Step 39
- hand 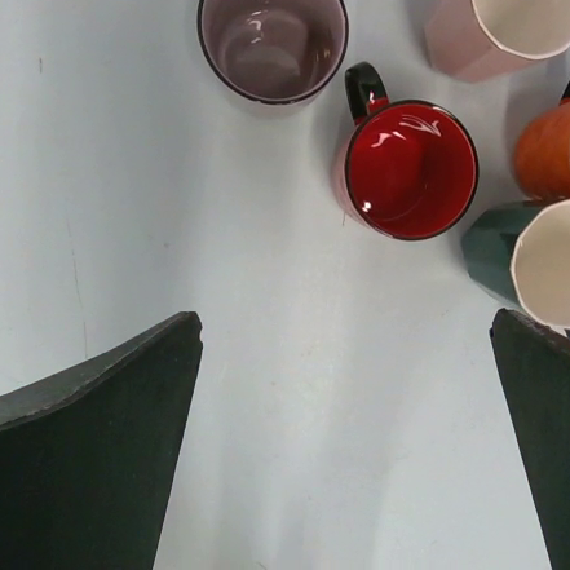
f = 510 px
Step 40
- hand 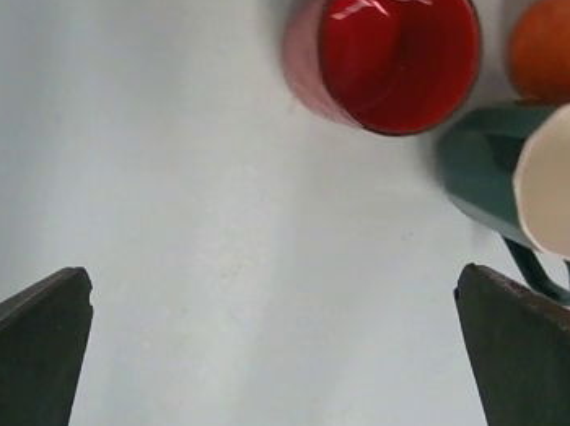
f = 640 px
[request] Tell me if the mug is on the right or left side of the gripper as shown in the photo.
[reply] right
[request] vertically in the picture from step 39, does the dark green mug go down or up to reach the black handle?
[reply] up
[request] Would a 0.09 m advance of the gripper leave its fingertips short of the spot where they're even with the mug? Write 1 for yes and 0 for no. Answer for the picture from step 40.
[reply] 1
